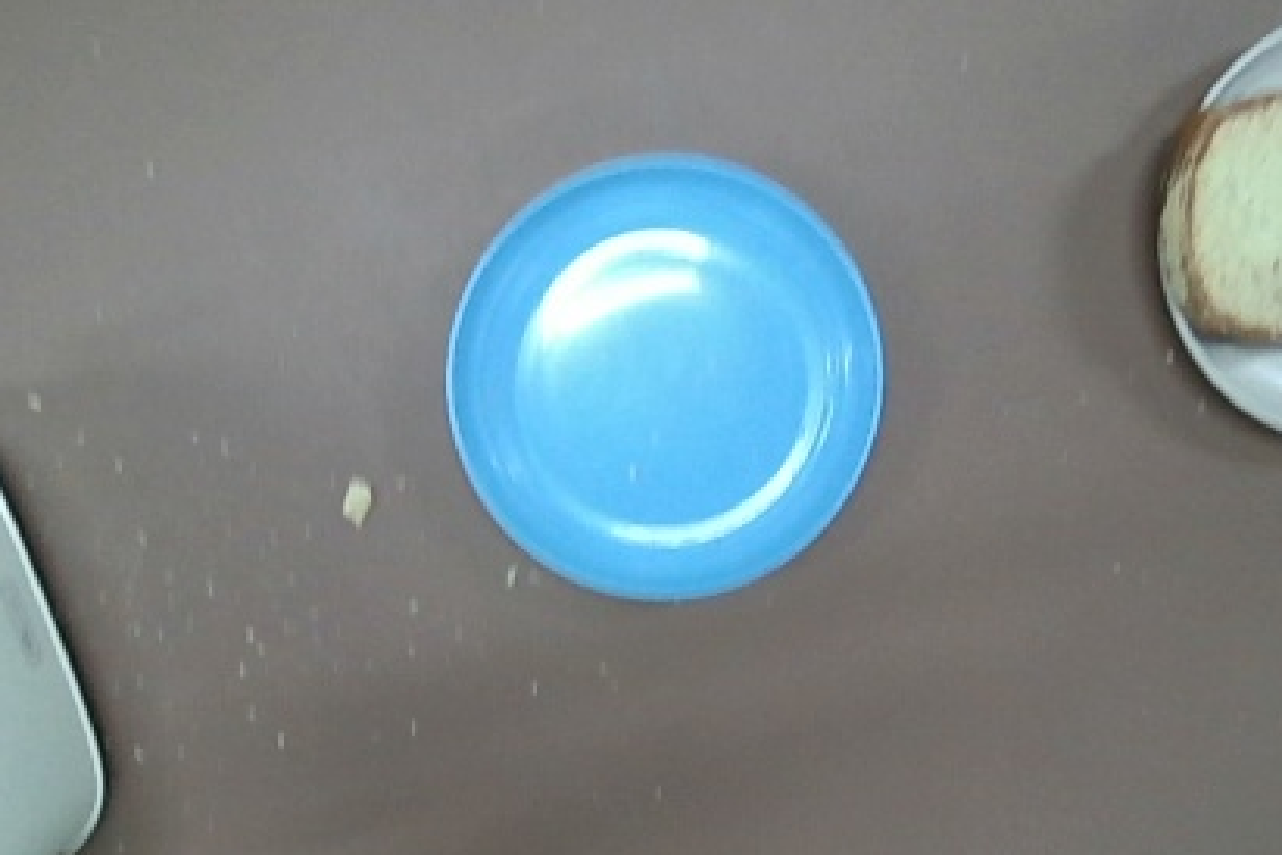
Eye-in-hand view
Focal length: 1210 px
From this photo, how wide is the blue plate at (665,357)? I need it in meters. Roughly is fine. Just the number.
0.20

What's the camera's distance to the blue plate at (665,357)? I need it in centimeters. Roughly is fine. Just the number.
56

